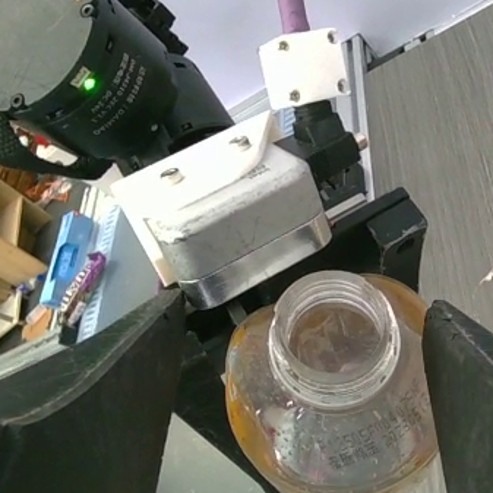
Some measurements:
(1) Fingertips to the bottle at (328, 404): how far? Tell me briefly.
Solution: Distance from the claw tips to the bottle at (328, 404) is estimated at 2.6 cm.
